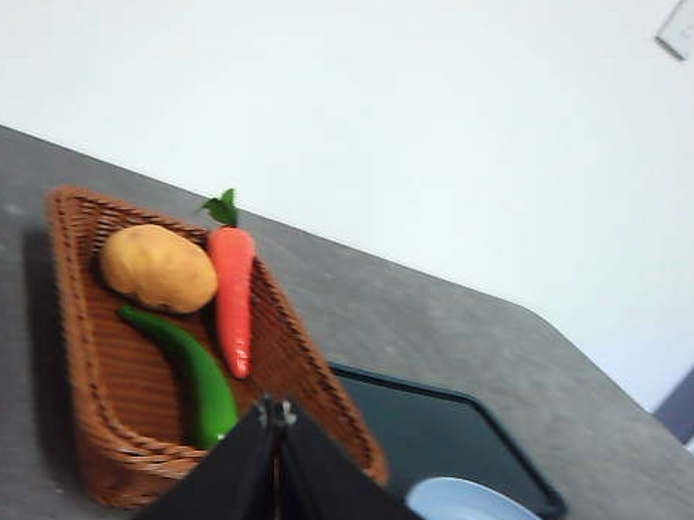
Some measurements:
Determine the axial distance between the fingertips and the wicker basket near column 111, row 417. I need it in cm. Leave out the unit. 16.9
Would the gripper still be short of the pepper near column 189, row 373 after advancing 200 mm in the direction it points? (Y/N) Y.
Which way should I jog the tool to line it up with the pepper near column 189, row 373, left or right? left
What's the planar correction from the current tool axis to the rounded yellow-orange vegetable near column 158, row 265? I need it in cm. left by 8.9 / down by 9.1
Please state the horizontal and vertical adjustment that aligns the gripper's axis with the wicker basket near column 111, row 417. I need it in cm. left by 7.9 / down by 9.9
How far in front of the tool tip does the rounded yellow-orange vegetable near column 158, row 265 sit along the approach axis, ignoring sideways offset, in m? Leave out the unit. 0.365
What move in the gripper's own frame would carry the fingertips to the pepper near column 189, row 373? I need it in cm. left by 5.8 / down by 13.9 / forward by 28.7
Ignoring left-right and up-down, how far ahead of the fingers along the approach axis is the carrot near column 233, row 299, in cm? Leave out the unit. 38.5
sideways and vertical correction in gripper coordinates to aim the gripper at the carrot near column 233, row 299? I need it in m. left by 0.035 / down by 0.125
